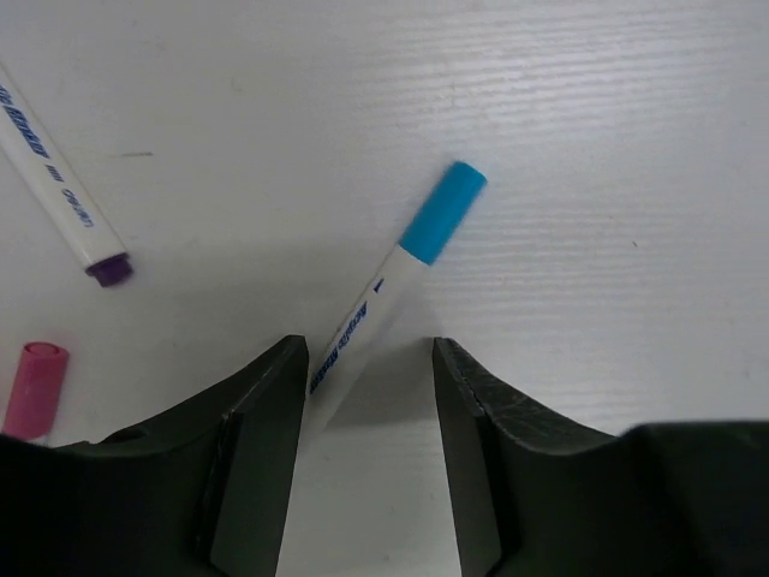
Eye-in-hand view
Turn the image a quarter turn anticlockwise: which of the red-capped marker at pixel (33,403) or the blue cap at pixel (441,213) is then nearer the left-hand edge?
the blue cap

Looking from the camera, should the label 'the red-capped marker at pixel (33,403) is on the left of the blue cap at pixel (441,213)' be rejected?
no

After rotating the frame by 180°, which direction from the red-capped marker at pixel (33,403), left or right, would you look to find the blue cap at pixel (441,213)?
left

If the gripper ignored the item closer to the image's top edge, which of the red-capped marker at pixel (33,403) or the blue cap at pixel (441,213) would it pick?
the red-capped marker

